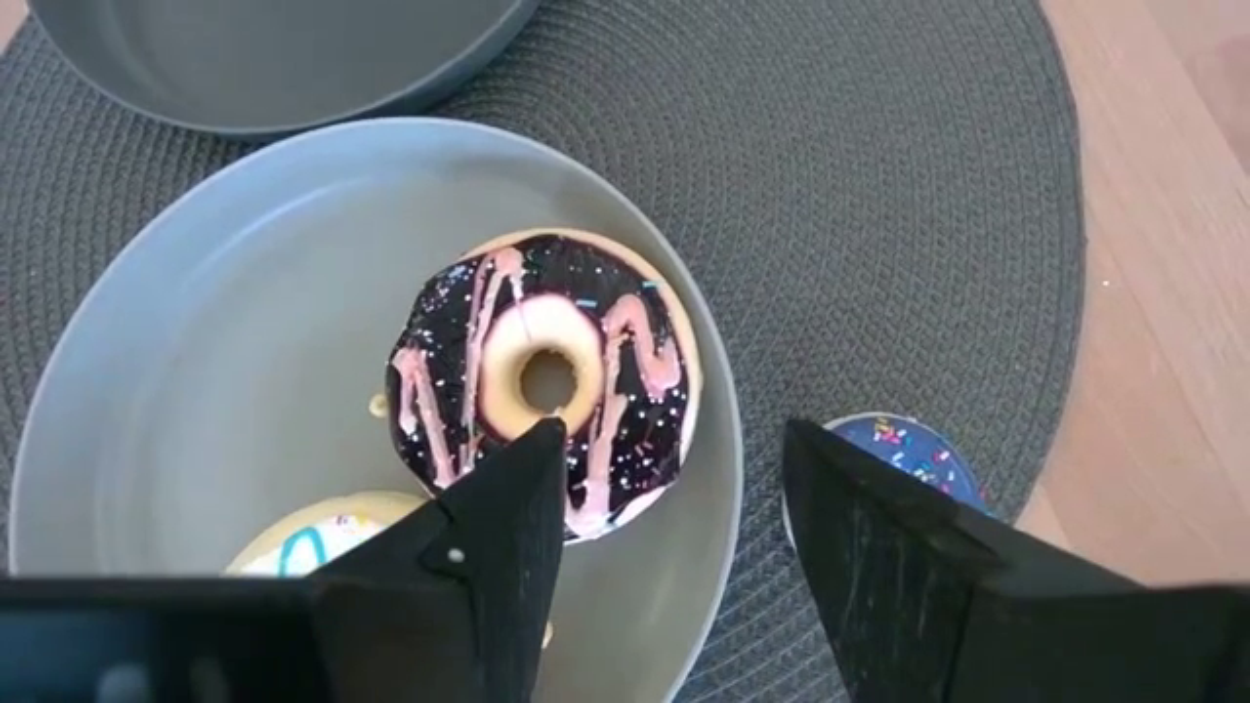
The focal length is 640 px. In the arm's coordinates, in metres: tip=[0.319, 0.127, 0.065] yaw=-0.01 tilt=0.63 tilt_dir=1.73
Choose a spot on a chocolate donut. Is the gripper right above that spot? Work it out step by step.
Chocolate donut: pixel (549, 291)
Where the gripper would land: (692, 480)
Gap right in the picture ~ -0.034 m
Gap up in the picture ~ 0.046 m
Picture right, in the arm's axes = (cos(yaw), sin(yaw)) = (cos(-0.01), sin(-0.01)) = (1.000, -0.010)
Picture up, in the arm's axes = (-sin(yaw), cos(yaw)) = (0.010, 1.000)
Move = gap right * picture right + gap up * picture up = -0.034 * (1.000, -0.010) + 0.046 * (0.010, 1.000) = (-0.034, 0.046) m
New position = tip + move = (0.319, 0.127) + (-0.034, 0.046) = (0.285, 0.173) m
Distance to move = sqrt((-0.034)**2 + 0.046**2) = 0.057 m
Lined up (within 0.02 m)? 0.057 >= 0.02, so no
